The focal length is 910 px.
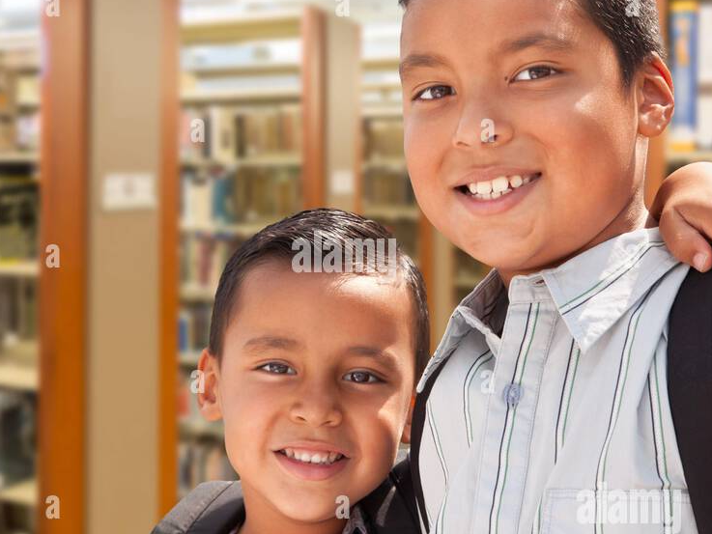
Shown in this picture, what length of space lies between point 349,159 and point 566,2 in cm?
358

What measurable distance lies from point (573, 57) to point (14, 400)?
256 centimetres

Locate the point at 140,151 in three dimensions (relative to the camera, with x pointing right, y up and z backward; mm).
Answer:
(-643, 345, -2726)

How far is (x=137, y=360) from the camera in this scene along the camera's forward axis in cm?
273

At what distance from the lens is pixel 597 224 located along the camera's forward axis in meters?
0.66

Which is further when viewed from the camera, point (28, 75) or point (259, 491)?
point (28, 75)

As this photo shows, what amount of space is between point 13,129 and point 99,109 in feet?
1.77

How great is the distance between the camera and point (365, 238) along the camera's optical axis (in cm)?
87

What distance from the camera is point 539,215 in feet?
2.10

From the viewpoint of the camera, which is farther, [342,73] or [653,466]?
[342,73]

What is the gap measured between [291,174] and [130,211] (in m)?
1.72

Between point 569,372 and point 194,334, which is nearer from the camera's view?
point 569,372

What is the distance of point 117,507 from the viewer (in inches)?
105

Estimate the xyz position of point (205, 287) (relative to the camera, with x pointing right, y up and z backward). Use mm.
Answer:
(-705, -96, -4256)

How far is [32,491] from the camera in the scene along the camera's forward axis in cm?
273

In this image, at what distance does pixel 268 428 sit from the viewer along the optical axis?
0.78m

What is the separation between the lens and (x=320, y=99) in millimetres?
4028

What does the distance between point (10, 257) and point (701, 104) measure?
2.01 m

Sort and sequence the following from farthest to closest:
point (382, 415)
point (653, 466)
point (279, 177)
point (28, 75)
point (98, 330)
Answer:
point (279, 177) > point (28, 75) > point (98, 330) > point (382, 415) > point (653, 466)

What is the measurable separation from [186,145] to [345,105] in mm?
821

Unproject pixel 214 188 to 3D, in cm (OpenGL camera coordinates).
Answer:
(-68, 38, -440)

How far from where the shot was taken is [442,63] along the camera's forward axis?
651 mm

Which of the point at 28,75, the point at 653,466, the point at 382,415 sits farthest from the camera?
the point at 28,75
